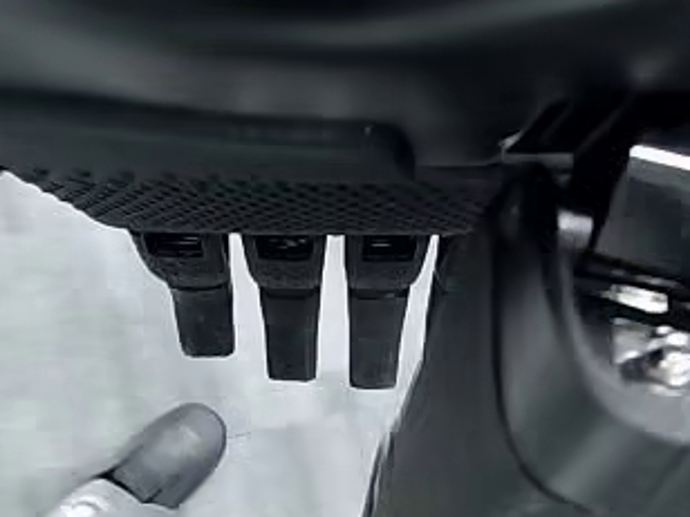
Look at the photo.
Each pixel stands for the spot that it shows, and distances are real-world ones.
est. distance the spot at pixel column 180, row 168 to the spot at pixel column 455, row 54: 3.2 centimeters
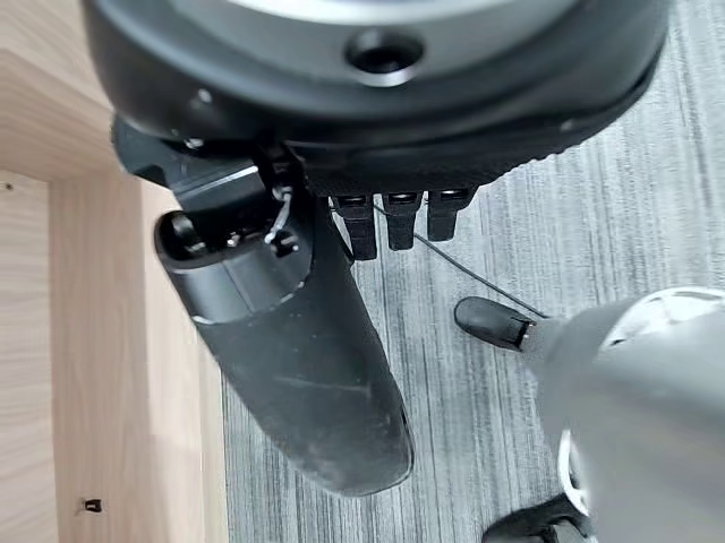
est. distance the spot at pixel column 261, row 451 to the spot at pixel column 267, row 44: 72.4 centimeters
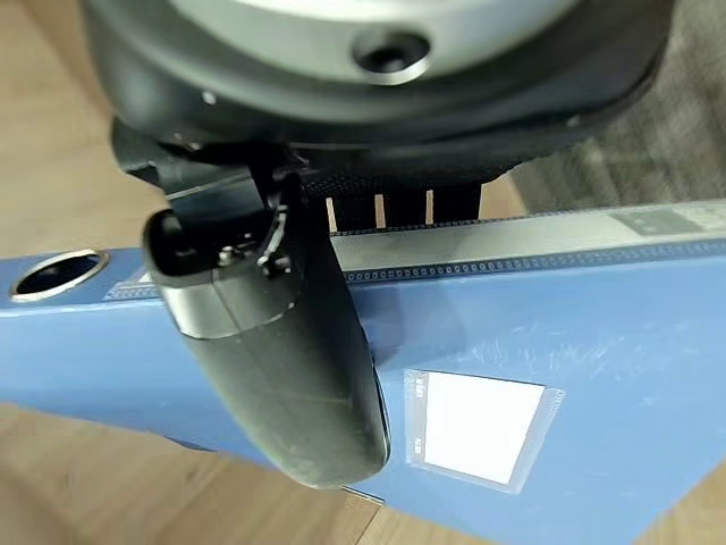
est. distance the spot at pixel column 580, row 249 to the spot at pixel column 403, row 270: 4.9 centimeters
